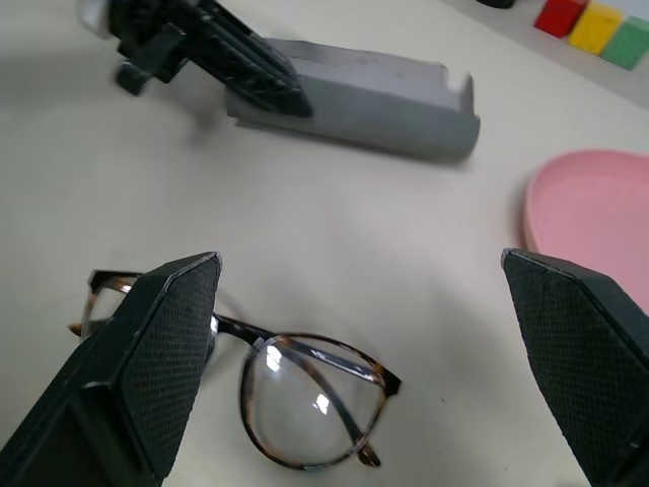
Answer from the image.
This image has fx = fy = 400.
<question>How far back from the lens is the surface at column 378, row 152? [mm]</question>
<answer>Roughly 270 millimetres.</answer>
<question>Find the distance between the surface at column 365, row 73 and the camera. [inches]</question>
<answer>Roughly 10.8 inches.</answer>
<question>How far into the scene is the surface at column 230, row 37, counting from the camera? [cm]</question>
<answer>Roughly 22.0 centimetres.</answer>
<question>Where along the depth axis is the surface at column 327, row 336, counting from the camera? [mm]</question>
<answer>Roughly 175 millimetres.</answer>
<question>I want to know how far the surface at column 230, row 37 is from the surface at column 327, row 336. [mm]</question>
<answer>Roughly 170 millimetres.</answer>
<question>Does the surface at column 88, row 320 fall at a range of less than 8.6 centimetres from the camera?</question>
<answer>No.</answer>
